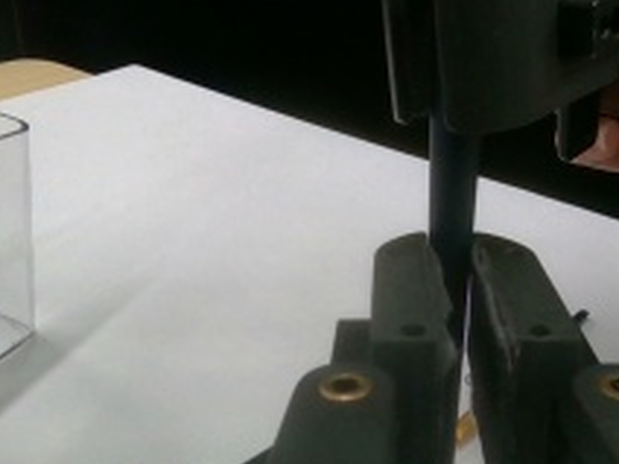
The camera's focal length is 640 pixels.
Checking: how far is pixel (512, 217) from my camera right now?
(A) 30.0 centimeters (B) 20.9 centimeters (C) 14.5 centimeters (D) 43.2 centimeters
(D)

Checking: how far is pixel (214, 345) from my camera right now?
(A) 55.0 centimeters (B) 26.6 centimeters
(B)

Checking: how far is pixel (521, 366) from my camera right now?
(A) 1.8 centimeters (B) 7.2 centimeters (C) 3.6 centimeters
(B)

Checking: how far is pixel (62, 4) from my camera right now?
(A) 32.4 centimeters (B) 63.6 centimeters (C) 125.0 centimeters
(C)

Checking: how far is pixel (258, 246) from my camera right now?
(A) 34.1 centimeters (B) 57.8 centimeters
(A)

